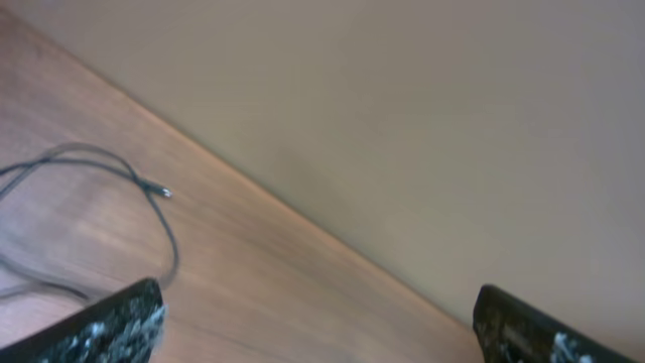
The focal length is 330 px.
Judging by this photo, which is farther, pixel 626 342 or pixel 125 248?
pixel 626 342

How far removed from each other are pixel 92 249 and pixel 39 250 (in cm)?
4.6

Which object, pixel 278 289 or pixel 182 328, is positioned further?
pixel 278 289

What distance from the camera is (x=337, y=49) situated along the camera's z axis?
365 millimetres

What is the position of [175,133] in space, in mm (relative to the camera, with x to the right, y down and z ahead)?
(-227, -75, 500)

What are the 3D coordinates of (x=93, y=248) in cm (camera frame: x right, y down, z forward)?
(-26.4, 7.6, 37.1)

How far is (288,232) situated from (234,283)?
0.13 metres

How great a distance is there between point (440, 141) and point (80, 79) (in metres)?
0.49

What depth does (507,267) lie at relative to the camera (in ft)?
1.90

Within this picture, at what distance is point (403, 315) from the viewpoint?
641 millimetres

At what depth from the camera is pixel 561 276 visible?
22.05 inches

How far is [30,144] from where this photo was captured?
376mm

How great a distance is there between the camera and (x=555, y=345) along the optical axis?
64 mm

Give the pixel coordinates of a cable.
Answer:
(173, 237)

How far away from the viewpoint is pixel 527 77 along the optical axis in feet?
1.11

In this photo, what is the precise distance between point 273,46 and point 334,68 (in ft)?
0.24

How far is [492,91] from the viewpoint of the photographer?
358mm

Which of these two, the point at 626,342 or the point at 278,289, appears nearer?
the point at 278,289
